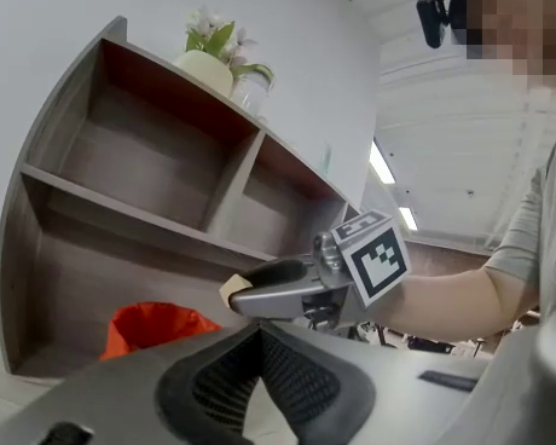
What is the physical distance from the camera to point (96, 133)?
218mm

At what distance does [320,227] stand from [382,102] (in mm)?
1966

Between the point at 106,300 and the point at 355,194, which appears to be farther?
the point at 355,194

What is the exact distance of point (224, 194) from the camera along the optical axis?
31.9 centimetres

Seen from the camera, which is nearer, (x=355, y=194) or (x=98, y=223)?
(x=98, y=223)

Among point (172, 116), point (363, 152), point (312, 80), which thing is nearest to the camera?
point (172, 116)

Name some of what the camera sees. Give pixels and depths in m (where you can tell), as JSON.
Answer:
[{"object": "container", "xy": [157, 325], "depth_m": 0.237}, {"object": "held block", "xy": [236, 290]}]

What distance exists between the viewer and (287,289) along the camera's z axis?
0.576 ft

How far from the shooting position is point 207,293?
39.3 cm

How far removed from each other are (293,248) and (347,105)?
0.66 m

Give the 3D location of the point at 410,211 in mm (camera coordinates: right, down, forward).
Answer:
(2549, -247, 3228)

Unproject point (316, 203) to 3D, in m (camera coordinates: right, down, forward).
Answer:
(0.118, -0.058, 0.569)

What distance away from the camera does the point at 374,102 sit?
0.92m

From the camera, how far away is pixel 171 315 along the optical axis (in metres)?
0.26

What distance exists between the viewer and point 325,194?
501mm

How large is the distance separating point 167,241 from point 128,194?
12.0 cm

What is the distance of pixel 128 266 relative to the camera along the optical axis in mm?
277

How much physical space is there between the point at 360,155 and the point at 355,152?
0.05 meters
